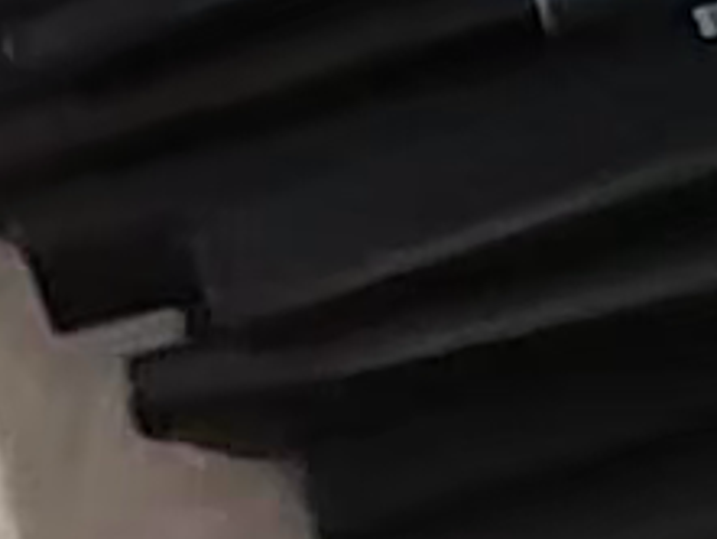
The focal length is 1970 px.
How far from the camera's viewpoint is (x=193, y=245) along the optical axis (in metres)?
0.64

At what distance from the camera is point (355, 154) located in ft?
2.13

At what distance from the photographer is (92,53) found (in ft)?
2.29

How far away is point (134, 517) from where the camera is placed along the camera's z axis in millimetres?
671

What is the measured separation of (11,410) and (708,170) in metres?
0.25

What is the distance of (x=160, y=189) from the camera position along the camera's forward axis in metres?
0.66

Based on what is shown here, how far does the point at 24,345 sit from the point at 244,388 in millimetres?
101

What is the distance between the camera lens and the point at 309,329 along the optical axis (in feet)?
2.06

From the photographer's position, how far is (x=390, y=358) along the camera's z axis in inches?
24.89

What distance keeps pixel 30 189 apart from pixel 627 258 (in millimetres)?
203

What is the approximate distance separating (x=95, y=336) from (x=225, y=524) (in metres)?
0.08

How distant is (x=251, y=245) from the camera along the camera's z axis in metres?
0.64

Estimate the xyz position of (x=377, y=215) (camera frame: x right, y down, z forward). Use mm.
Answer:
(6, -17, 632)

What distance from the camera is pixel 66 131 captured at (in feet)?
2.25

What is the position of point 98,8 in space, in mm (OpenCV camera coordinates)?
(-91, -92, 703)

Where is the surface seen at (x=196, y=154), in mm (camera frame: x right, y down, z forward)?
(-54, -39, 671)

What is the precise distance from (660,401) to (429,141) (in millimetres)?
113

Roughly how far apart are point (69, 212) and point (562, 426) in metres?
0.18
